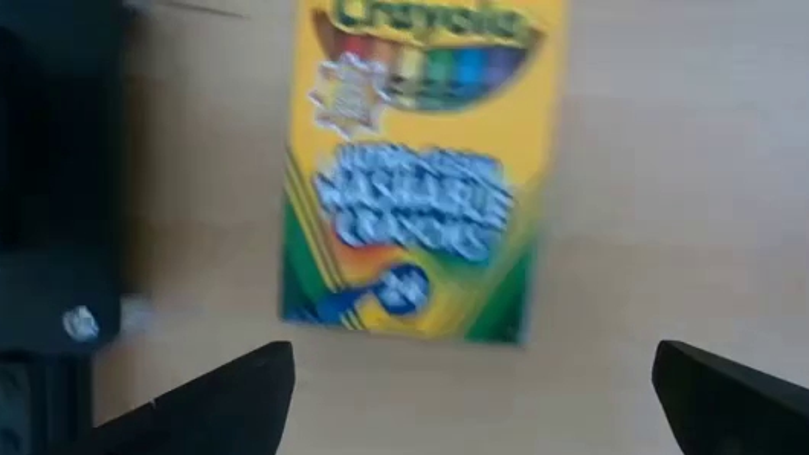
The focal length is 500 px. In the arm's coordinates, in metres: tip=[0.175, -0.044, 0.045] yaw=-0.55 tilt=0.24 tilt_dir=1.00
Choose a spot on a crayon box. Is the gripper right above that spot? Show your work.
Crayon box: at (420, 161)
Spot straight below the gripper: (454, 334)
Error right in the picture ≈ -0.009 m
Error up in the picture ≈ 0.049 m
Picture right, in the arm's axes = (cos(yaw), sin(yaw)) = (cos(-0.55), sin(-0.55)) = (0.853, -0.523)
Picture up, in the arm's axes = (-sin(yaw), cos(yaw)) = (0.523, 0.853)
Move = error right * picture right + error up * picture up = -0.009 * (0.853, -0.523) + 0.049 * (0.523, 0.853) = (0.018, 0.047) m
Target = tip + move = (0.175, -0.044) + (0.018, 0.047) = (0.193, 0.003) m
Length of the move = sqrt(0.018^2 + 0.047^2) = 0.050 m
Lined up (within 0.02 m)? 0.050 >= 0.02, so no
